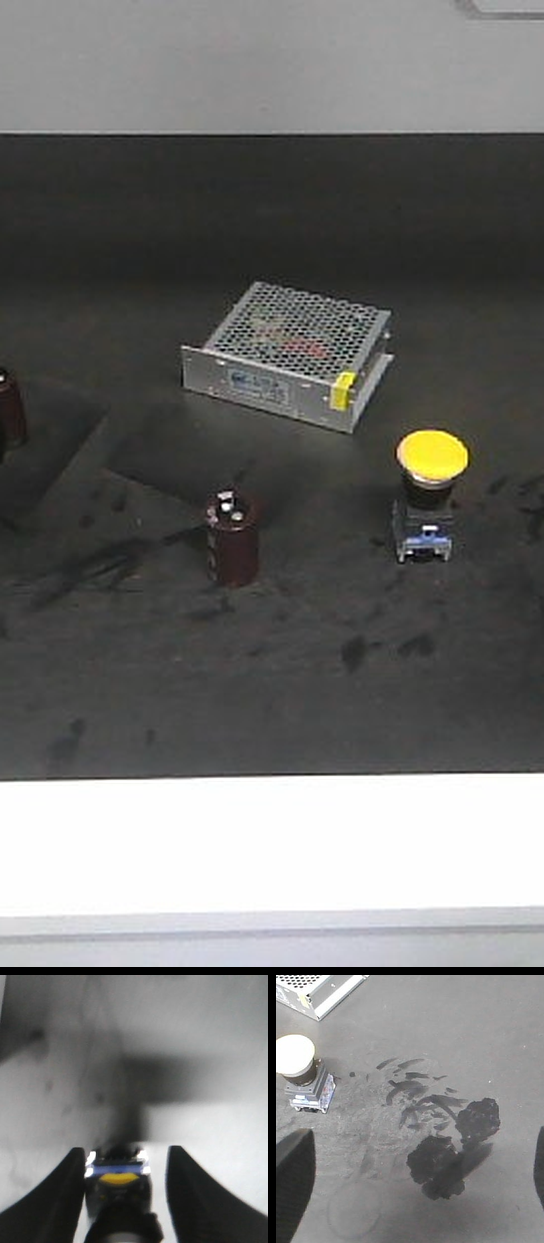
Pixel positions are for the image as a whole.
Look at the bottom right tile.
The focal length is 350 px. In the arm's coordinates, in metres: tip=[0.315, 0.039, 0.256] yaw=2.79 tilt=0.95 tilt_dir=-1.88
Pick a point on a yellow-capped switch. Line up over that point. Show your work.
Yellow-capped switch: pixel (301, 1072)
Going straight down, the gripper lands at: (435, 1234)
Offset right in the image ≈ -0.109 m
Offset up in the image ≈ 0.114 m
Image right, in the arm's axes = (cos(yaw), sin(yaw)) = (cos(2.79), sin(2.79)) = (-0.939, 0.344)
Image up, in the arm's axes = (-sin(yaw), cos(yaw)) = (-0.344, -0.939)
Move = offset right * image right + offset up * image up = -0.109 * (-0.939, 0.344) + 0.114 * (-0.344, -0.939) = (0.063, -0.145) m
Goal = tip + move = (0.315, 0.039) + (0.063, -0.145) = (0.378, -0.106) m
Length of the move = sqrt(0.063^2 + (-0.145)^2) = 0.158 m
Lined up before the move (within 0.02 m)? 0.158 >= 0.02, so no
